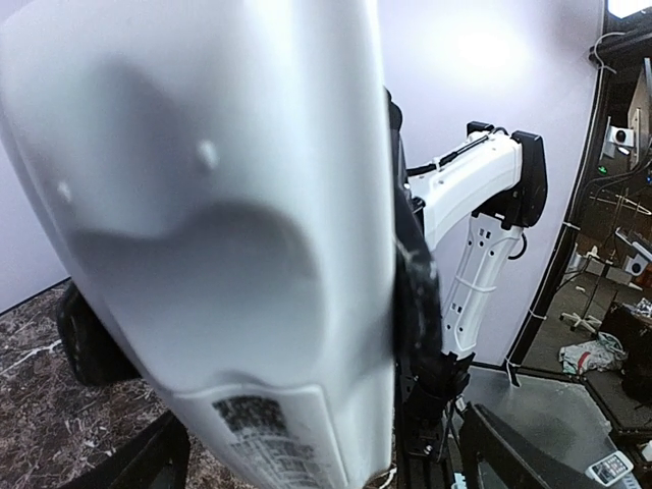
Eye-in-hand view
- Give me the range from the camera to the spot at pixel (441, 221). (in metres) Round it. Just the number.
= 0.28
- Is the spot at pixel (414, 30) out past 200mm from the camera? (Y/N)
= Y
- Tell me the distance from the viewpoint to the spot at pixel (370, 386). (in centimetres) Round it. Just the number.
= 6
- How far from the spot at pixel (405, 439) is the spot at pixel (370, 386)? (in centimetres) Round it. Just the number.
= 48
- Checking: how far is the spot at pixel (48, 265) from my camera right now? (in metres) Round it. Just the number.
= 0.59
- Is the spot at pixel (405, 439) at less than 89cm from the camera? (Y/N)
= Y
